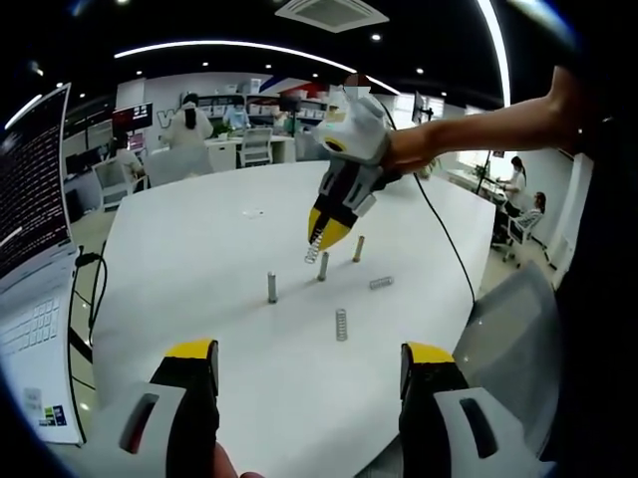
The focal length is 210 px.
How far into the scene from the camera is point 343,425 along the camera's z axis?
0.578 ft

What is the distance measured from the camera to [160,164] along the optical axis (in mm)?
913

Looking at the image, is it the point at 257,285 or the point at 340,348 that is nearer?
the point at 340,348

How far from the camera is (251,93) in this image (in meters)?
4.359

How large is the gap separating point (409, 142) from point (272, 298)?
0.299 m

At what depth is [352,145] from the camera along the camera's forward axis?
0.207 metres

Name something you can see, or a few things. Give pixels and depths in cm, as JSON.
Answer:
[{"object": "pins", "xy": [271, 287], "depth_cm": 30.7}]

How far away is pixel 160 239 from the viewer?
440 millimetres

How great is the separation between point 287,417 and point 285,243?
0.364 meters

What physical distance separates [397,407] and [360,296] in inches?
8.05

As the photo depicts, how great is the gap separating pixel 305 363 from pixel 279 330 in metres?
0.065

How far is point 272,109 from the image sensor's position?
4.861 m

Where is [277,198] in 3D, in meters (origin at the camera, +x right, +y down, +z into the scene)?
(-0.126, -0.174, 0.710)

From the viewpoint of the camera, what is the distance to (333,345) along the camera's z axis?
275 millimetres

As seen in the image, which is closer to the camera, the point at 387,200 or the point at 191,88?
the point at 387,200

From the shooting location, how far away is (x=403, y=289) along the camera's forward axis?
15.09 inches

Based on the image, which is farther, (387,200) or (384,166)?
(387,200)

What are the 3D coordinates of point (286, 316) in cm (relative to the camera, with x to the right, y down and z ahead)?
(-4.2, 10.3, 31.0)
